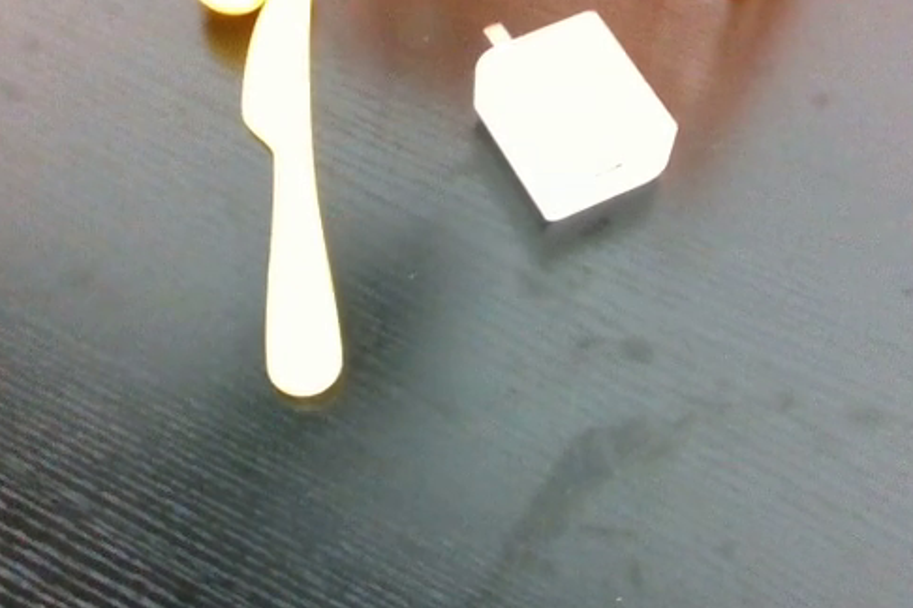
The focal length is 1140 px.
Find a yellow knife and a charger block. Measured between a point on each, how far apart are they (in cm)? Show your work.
Yellow knife: pixel (290, 201), depth ≈ 37.9 cm
Charger block: pixel (575, 115), depth ≈ 36.5 cm
Difference in the image plane ≈ 9.6 cm
Depth difference = 37.9 − 36.5 = 1.4 cm
Total distance = √(difference in the image plane² + depth difference²) = √(9.6² + 1.4²) = 9.7 cm
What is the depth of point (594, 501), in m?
0.340
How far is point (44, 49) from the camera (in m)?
0.404
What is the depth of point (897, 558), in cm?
33.5
